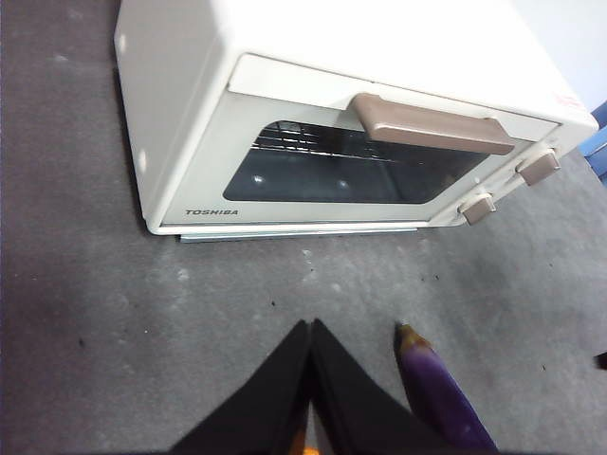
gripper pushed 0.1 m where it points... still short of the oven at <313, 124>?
yes
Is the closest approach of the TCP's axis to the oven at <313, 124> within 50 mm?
yes
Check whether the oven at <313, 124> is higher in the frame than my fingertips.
yes
